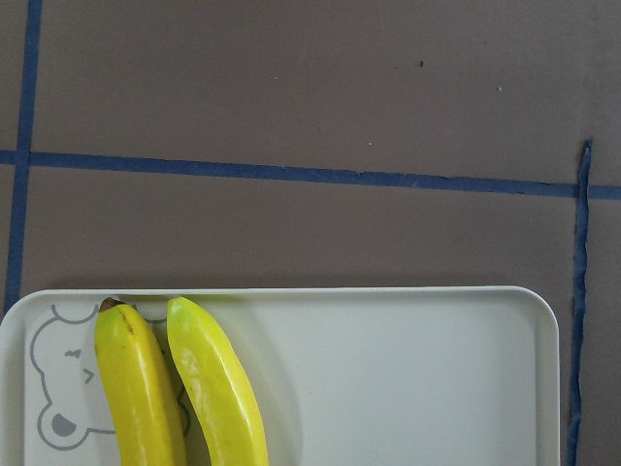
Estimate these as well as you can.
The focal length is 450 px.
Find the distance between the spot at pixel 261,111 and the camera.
32.3 centimetres
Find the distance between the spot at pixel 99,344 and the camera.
28.6 centimetres
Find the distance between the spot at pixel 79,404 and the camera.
31.1 centimetres
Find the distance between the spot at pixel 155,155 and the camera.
31.9 centimetres
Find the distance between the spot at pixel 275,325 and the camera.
31.8 centimetres
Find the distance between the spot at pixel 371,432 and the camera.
31.9 centimetres
